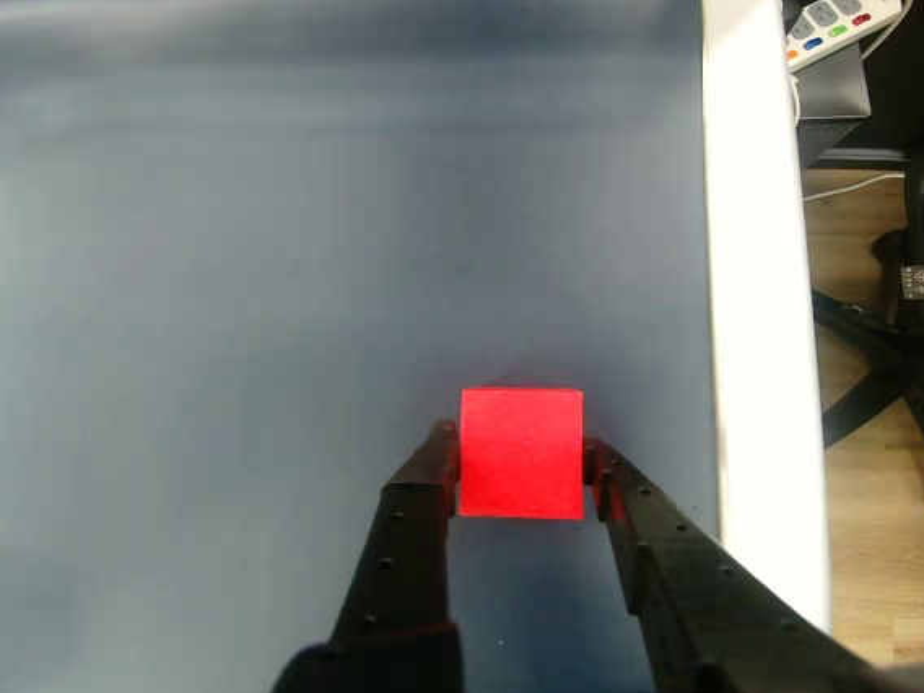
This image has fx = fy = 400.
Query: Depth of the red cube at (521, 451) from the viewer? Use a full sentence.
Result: The range from the camera to the red cube at (521, 451) is 12.5 cm.
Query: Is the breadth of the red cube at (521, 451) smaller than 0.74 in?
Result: nope
